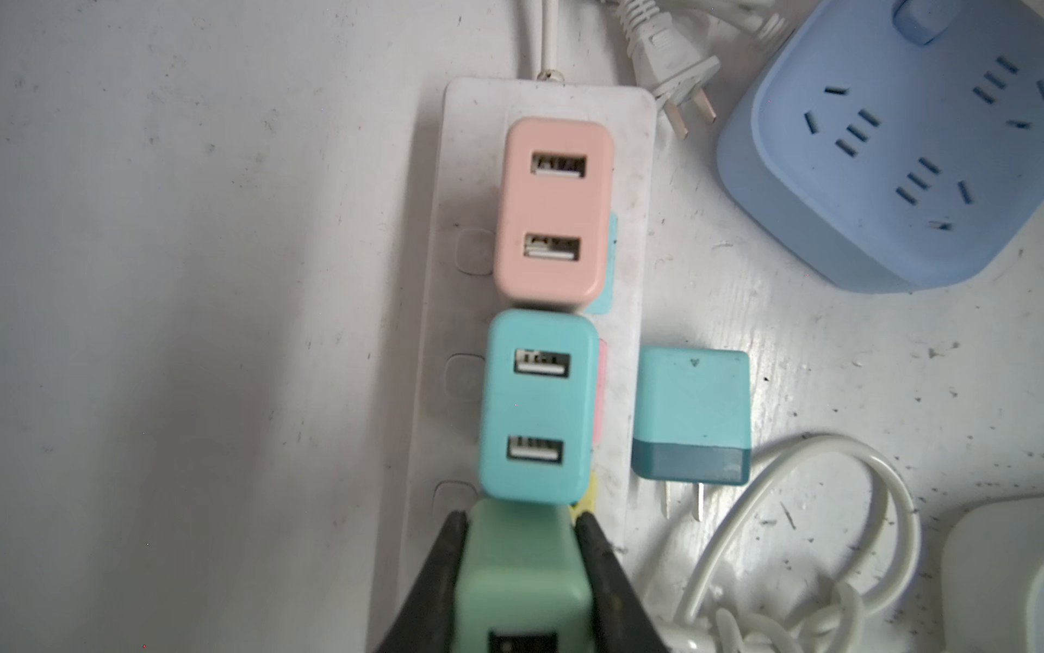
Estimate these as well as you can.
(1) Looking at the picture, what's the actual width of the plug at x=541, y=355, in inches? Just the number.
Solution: 1
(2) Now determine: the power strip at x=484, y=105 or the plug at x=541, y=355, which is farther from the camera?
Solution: power strip
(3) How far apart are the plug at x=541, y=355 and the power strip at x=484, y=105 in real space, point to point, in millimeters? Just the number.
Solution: 93
